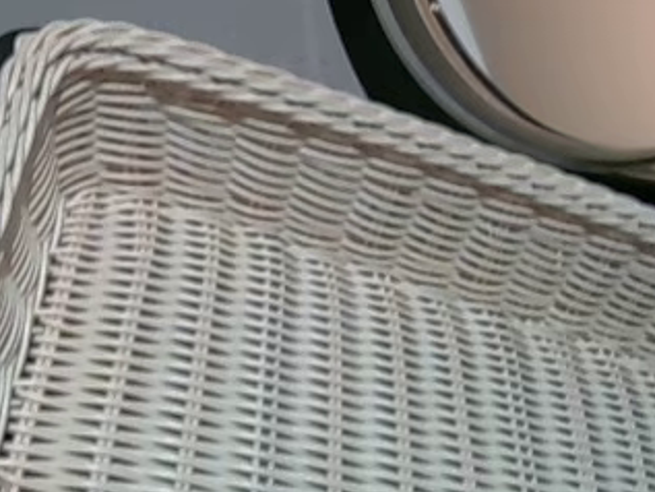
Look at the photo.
**Question:** Who's farther from the camera here, the surface at <269, 358> or the surface at <596, 418>? Tell me briefly.
**Answer:** That's the surface at <596, 418>.

**Question:** How far is the surface at <534, 199> from me, looking through this camera? Use inches. Tell me briefly.
**Answer:** The surface at <534, 199> sits about 13 inches away.

**Question:** Which is farther from the spot the photo was taken from, the surface at <302, 209> or the surface at <542, 79>? Tell me briefly.
**Answer:** the surface at <542, 79>

**Question:** Guess how far the surface at <403, 356> is from the lens. Use inches. Tell me briefly.
**Answer:** Its depth is about 12 inches.

**Question:** What's the z-distance of the surface at <69, 207> from the camera? Use inches. Tell me briefly.
**Answer:** I'd estimate 11 inches.

**Question:** Measure the straight-line distance from the surface at <542, 79> to the surface at <596, 418>. Use inches. Tell me briefly.
**Answer:** I get 7 inches.

**Question:** Say how far the surface at <269, 358> is from the surface at <534, 199>. Use inches. Tell me briefly.
**Answer:** Looks like 5 inches.

